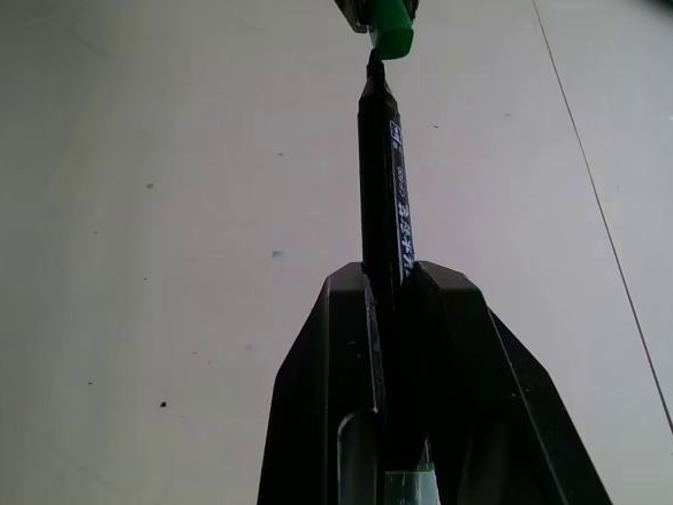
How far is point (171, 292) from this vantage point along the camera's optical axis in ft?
0.51

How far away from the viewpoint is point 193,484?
132 millimetres

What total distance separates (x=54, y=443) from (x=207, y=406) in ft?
0.14

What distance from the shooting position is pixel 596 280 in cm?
23.6

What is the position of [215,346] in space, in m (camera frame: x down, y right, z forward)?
(0.032, -0.041, 0.152)

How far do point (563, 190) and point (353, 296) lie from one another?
8.95 inches

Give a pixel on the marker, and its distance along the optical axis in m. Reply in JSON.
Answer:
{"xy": [384, 173], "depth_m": 0.099}

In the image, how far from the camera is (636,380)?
0.21m

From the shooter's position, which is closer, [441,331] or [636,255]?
[441,331]

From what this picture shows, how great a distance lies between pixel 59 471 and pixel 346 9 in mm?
146

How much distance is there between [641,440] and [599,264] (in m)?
0.09

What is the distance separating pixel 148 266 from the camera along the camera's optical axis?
0.511 feet

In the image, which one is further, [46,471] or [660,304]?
[660,304]

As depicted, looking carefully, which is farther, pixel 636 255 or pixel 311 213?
pixel 636 255

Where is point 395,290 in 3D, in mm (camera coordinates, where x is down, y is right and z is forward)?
(7, 11, 88)

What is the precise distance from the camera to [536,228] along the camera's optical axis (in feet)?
0.78

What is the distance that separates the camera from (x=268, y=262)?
0.566ft

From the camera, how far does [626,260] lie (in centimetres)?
25.2
